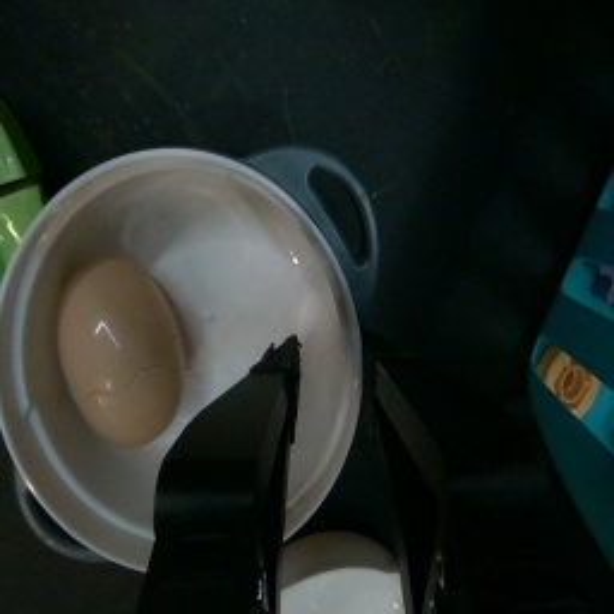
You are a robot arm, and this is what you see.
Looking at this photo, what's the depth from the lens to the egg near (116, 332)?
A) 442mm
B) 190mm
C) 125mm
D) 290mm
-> C
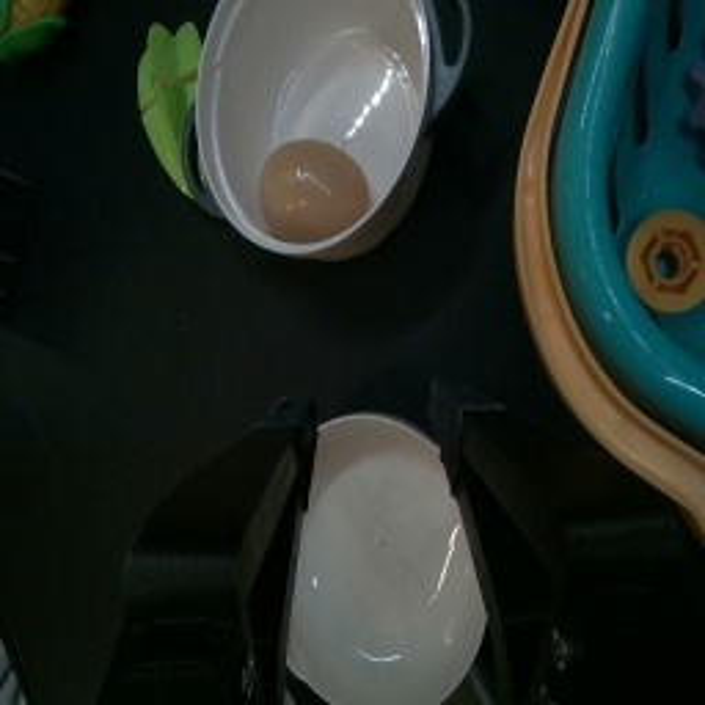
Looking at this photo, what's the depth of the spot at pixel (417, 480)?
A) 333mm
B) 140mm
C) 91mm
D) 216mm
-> D
